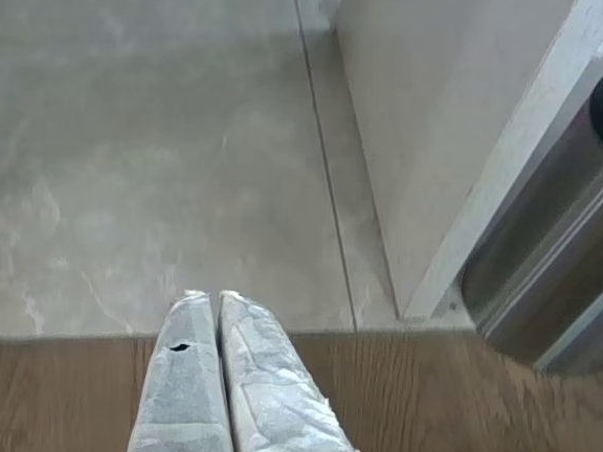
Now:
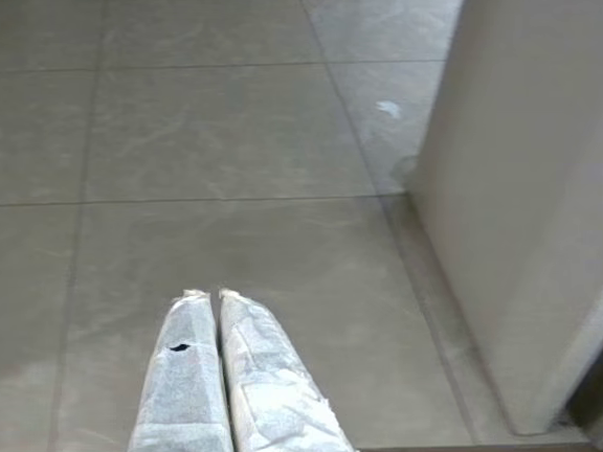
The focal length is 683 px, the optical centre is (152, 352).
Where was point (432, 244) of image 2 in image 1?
[351, 95]
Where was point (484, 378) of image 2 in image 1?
[378, 254]
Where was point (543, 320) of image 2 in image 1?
[431, 197]
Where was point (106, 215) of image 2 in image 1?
out of view
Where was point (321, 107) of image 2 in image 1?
out of view
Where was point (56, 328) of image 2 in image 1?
out of view
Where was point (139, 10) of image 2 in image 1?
out of view
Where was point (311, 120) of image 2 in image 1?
out of view
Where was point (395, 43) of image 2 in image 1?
out of view
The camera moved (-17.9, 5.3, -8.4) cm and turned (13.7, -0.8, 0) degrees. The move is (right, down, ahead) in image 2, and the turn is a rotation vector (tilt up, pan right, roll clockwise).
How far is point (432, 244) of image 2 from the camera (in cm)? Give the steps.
Same point in image 1: (351, 95)
Lens distortion: small
Without the rotation = (351, 95) rotated by (-13.7, 0.8, 0) degrees = (350, 268)
Shift in x = 350 - 432 = -82 px
Pixels from centre = 350 - 152 = 198 px
Depth = (focal length * move right - pixels from centre * move ahead) / shift = (683 * (-17.9) - 198 * (-8.4)) / (-82) = (-12225.7 - (-1663.2)) / (-82) = -10562.5 / (-82) = 128.8 cm
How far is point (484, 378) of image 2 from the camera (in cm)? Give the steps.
Same point in image 1: (378, 254)
Lens distortion: small
Without the rotation = (378, 254) rotated by (-13.7, 0.8, 0) degrees = (387, 418)
Shift in x = 387 - 484 = -97 px
Pixels from centre = 387 - 152 = 235 px
Depth = (focal length * move right - pixels from centre * move ahead) / shift = (683 * (-17.9) - 235 * (-8.4)) / (-97) = (-12225.7 - (-1974)) / (-97) = -10251.7 / (-97) = 105.7 cm
